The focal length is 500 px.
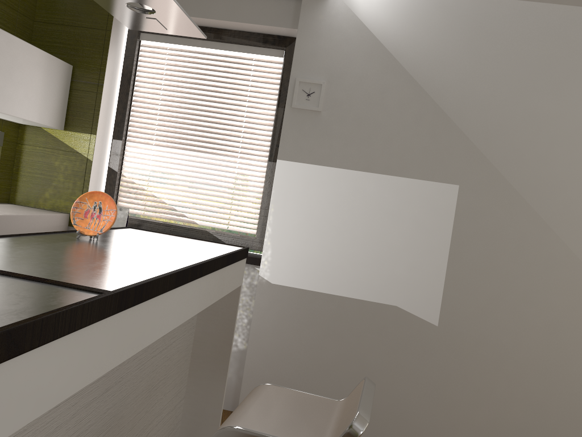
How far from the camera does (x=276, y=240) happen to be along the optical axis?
3103mm

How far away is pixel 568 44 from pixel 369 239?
158 cm

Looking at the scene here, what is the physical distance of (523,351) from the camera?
115 inches

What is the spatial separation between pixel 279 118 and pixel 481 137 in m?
1.27

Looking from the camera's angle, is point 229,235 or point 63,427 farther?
point 229,235

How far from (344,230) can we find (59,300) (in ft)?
7.14

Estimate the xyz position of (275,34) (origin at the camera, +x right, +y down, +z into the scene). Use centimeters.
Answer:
(-10, -122, 336)

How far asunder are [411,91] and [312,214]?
0.94 m

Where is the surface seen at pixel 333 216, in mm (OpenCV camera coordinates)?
(260, -12, 3057)

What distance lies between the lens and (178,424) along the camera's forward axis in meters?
2.60

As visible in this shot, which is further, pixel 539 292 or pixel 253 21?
pixel 253 21

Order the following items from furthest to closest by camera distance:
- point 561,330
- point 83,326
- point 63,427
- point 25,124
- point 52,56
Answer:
point 25,124 → point 52,56 → point 561,330 → point 63,427 → point 83,326

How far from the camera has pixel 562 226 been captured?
9.49 feet

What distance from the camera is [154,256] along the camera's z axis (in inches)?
71.5

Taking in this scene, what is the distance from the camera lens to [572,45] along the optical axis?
2.87 m

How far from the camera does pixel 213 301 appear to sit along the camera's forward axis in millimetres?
2069

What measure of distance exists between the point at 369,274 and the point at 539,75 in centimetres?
151

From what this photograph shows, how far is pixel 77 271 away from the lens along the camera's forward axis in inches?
52.6

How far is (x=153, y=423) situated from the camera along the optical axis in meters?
2.20

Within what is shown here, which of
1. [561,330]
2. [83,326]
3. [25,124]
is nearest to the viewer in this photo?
[83,326]

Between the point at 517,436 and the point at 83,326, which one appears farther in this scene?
the point at 517,436

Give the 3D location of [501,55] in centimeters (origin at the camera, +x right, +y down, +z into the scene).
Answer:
(122, -94, 292)

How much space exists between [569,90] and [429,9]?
924 millimetres
